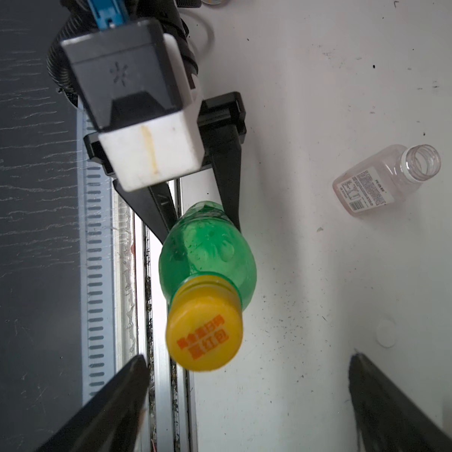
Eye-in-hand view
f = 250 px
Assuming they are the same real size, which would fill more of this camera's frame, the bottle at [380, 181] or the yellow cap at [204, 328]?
the yellow cap
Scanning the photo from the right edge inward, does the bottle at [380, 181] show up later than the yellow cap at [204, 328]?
no
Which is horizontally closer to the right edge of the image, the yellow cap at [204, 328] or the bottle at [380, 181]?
the bottle
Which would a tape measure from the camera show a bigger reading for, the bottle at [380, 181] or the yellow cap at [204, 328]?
the bottle
